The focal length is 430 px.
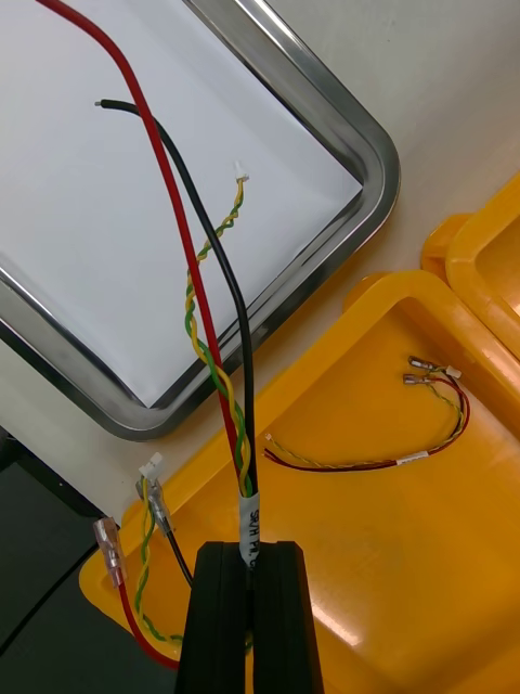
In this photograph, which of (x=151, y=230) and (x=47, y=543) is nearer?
(x=151, y=230)

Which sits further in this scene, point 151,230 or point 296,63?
point 151,230

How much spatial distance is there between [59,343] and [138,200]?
114 mm

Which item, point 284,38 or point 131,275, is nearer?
point 284,38

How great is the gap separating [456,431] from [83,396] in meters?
0.265

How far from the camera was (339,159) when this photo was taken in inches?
10.48

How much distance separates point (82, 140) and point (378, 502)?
1.092 ft

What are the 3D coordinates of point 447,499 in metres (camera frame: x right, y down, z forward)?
(0.151, 0.117, 0.325)

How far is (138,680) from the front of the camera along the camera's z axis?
1196 mm

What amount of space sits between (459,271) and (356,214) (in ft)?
0.239

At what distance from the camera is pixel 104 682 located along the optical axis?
47.40 inches

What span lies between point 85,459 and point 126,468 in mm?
34

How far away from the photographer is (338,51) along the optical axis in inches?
10.09

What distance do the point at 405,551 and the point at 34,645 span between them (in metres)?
1.304

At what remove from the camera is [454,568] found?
1.117ft

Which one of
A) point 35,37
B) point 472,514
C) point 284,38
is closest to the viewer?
point 284,38

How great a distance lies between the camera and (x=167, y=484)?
0.883 ft

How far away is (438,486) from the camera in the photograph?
0.322 m

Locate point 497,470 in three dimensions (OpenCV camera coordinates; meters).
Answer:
(0.184, 0.092, 0.316)

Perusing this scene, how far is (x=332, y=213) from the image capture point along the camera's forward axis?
27.5 cm

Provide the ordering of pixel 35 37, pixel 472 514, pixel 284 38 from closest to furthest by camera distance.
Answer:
1. pixel 284 38
2. pixel 35 37
3. pixel 472 514

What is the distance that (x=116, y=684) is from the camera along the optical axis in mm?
1203

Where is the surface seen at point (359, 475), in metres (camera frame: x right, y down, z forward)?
(0.082, 0.098, 0.324)
